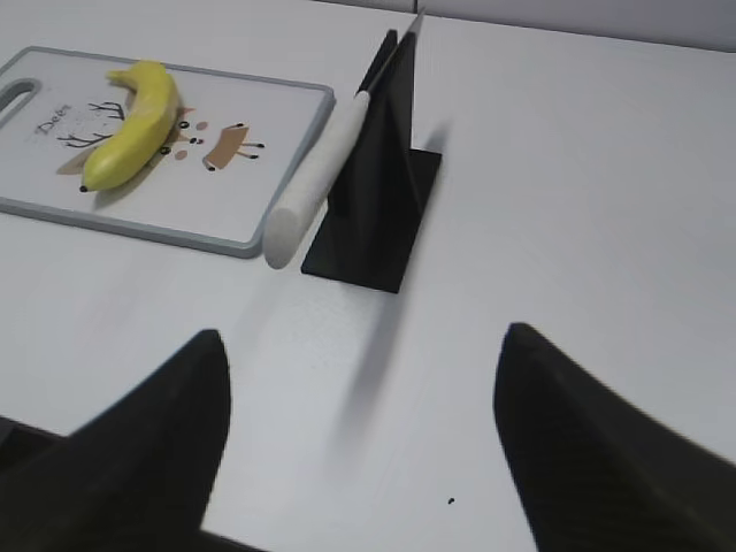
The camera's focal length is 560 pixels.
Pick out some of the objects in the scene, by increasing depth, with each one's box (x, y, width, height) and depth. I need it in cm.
white handled knife: [262, 9, 162, 260]; 27.0 cm
black knife stand: [301, 31, 141, 262]; 41.1 cm
yellow banana: [80, 61, 98, 131]; 50.2 cm
white cutting board: [0, 47, 334, 211]; 52.2 cm

